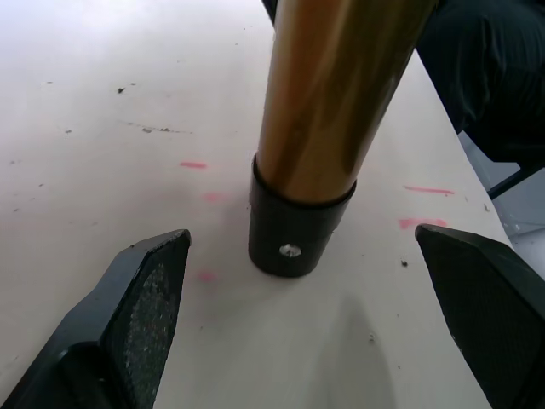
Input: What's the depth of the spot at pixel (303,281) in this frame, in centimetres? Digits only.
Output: 11.4
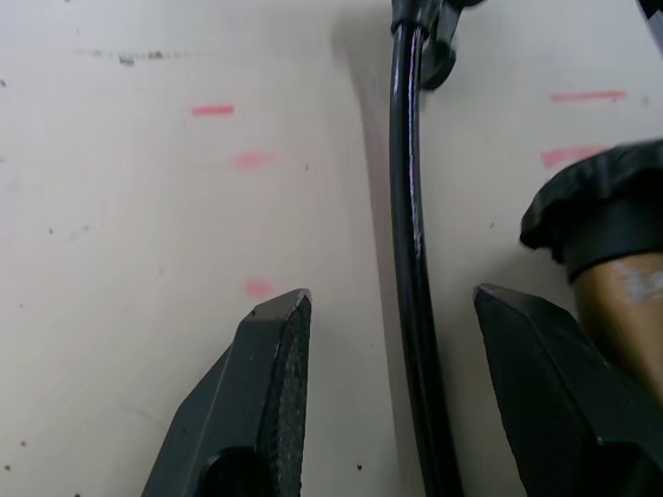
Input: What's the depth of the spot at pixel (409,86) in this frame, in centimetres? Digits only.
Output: 11.5
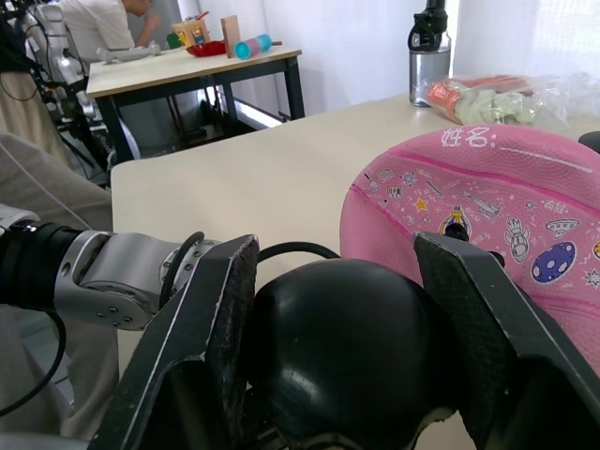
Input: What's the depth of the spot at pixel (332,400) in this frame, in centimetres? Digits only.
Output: 6.1
